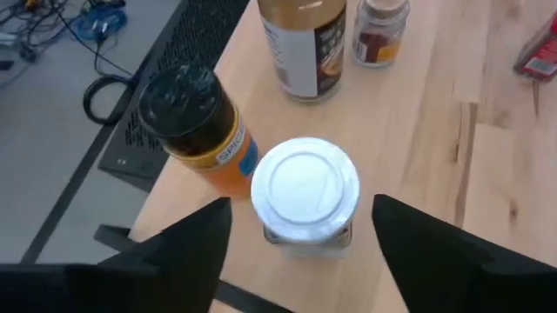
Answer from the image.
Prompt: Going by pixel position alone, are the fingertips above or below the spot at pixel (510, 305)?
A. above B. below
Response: A. above

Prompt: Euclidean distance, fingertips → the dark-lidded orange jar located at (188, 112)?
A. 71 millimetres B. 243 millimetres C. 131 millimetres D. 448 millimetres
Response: A. 71 millimetres

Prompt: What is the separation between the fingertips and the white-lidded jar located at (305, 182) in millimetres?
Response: 11 millimetres.

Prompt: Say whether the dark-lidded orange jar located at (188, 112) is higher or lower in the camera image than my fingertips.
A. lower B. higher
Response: B. higher

